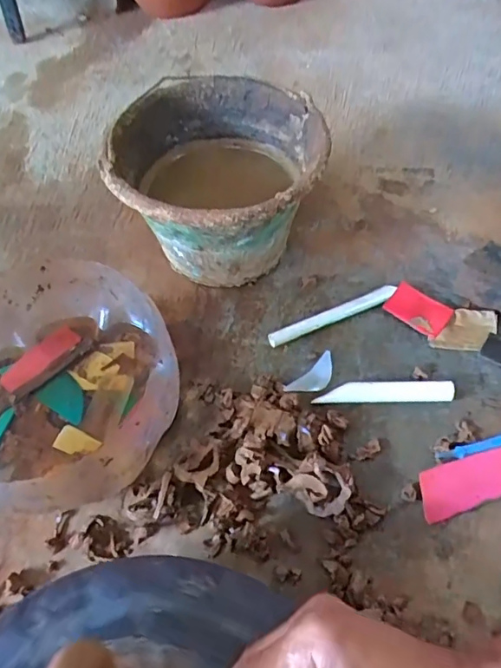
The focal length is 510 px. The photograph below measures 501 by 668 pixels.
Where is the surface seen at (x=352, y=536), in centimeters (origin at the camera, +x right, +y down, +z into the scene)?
(9.5, 18.9, 47.9)

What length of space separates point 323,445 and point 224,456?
103 millimetres

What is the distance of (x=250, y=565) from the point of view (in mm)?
481

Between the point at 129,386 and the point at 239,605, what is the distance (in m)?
0.26

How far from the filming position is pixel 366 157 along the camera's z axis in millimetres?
798

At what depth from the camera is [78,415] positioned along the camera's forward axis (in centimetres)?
54.6

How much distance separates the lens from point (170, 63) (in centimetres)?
103.3

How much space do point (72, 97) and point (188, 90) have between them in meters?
0.44

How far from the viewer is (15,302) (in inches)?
22.72

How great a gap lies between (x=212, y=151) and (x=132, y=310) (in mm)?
258

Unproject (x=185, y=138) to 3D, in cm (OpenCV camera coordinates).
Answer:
(-8.8, -26.3, 69.1)

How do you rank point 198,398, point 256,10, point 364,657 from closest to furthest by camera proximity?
point 364,657
point 198,398
point 256,10

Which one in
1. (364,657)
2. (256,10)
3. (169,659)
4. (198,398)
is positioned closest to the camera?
(364,657)

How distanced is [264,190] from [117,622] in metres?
0.54

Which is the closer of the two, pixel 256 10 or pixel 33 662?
pixel 33 662

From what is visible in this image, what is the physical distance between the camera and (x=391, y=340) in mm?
609

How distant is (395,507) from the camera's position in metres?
0.50

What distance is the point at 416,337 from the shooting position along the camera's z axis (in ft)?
1.99

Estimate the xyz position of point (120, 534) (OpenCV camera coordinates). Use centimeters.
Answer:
(-12.7, 19.5, 49.9)

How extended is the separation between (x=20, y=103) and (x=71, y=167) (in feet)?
0.84

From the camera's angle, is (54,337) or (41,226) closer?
(54,337)

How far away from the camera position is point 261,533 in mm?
491

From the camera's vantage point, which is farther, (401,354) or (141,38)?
(141,38)
